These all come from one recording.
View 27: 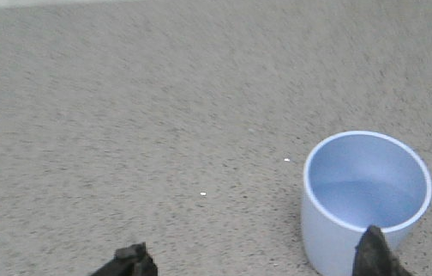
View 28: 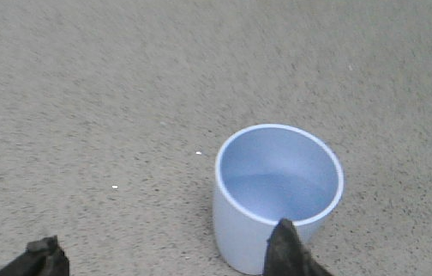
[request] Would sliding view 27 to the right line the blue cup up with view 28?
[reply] no
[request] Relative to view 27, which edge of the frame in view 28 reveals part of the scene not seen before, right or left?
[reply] right
